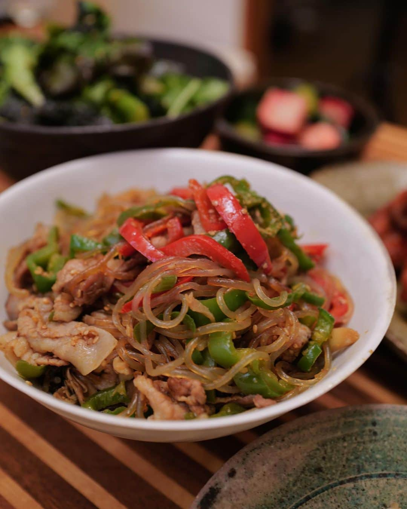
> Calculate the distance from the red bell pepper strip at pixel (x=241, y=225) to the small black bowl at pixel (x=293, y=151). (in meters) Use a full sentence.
Between the red bell pepper strip at pixel (x=241, y=225) and the small black bowl at pixel (x=293, y=151), the distance is 0.171 m.
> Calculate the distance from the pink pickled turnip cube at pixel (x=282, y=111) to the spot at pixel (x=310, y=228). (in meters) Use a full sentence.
Between the pink pickled turnip cube at pixel (x=282, y=111) and the spot at pixel (x=310, y=228), the distance is 0.187 m.
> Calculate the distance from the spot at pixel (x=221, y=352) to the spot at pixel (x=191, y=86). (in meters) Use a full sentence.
Between the spot at pixel (x=221, y=352) and the spot at pixel (x=191, y=86), the distance is 0.240 m.
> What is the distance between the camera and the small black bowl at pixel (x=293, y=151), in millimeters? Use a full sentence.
The distance between the lens and the small black bowl at pixel (x=293, y=151) is 498 mm.
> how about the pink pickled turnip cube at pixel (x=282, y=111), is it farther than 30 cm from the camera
yep
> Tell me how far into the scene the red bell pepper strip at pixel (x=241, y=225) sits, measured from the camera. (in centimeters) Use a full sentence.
In camera coordinates, the red bell pepper strip at pixel (x=241, y=225) has a depth of 34.4 cm.
